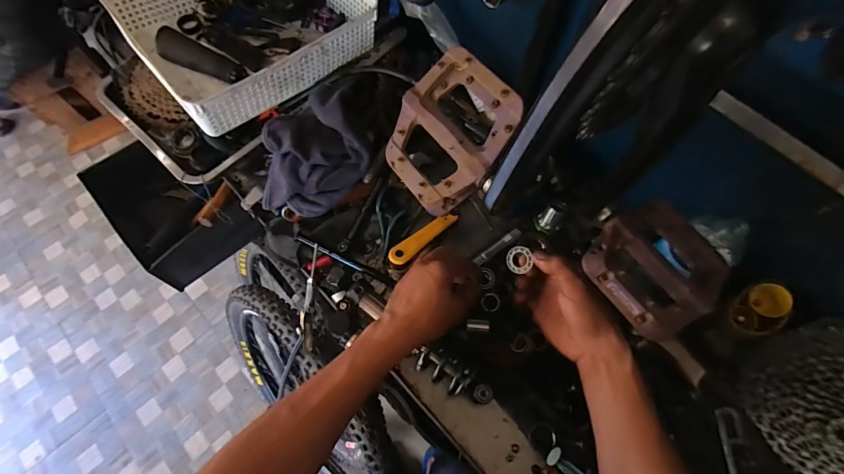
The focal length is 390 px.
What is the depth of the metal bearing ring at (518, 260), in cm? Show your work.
Edges: (519, 245), (519, 275)
Physical size across the view ≈ 3.3 cm
Size in the image = 275 − 245 = 30 px
Distance from the camera = focal length × physical size / size in the image = 390 × 3.3 / 30 = 42.9 cm
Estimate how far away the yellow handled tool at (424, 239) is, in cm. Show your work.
Edges: (389, 262), (458, 216)
Physical size across the view ≈ 12.2 cm
Size in the image = √((458 − 389)² + (262 − 216)²) = 83 px
Distance from the camera = focal length × physical size / size in the image = 390 × 12.2 / 83 = 57.3 cm
